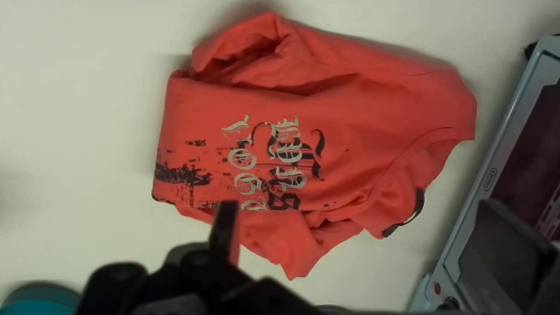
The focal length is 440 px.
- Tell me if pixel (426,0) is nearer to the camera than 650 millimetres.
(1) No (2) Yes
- (2) Yes
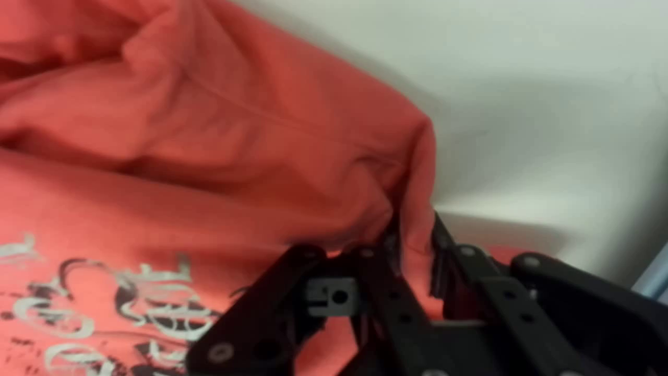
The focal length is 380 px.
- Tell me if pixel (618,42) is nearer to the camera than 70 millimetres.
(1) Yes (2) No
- (2) No
